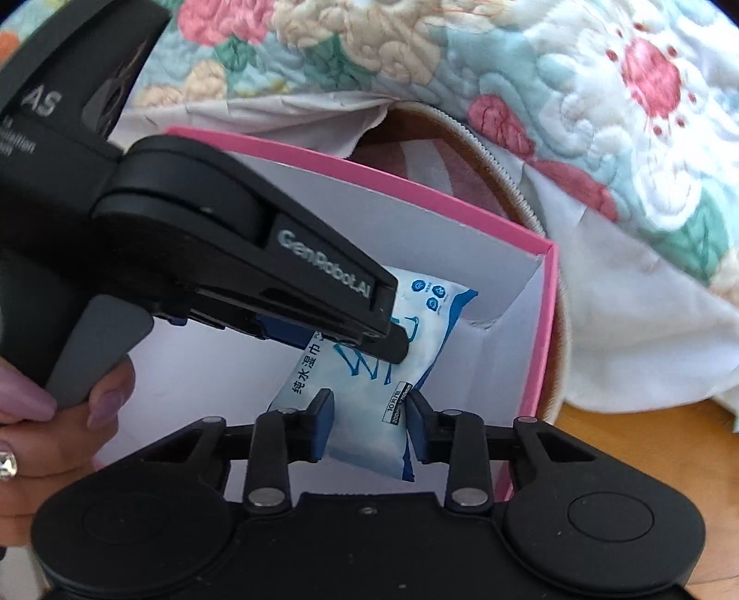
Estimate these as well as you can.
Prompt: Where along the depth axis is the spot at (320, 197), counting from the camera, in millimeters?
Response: 214 mm.

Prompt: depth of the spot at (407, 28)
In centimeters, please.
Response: 12.7 cm.

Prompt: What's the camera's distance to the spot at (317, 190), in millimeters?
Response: 209 mm.

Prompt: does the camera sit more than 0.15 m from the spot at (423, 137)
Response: Yep.

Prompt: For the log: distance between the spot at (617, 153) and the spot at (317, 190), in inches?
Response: 7.0 in.

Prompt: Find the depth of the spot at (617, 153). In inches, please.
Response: 4.6 in.

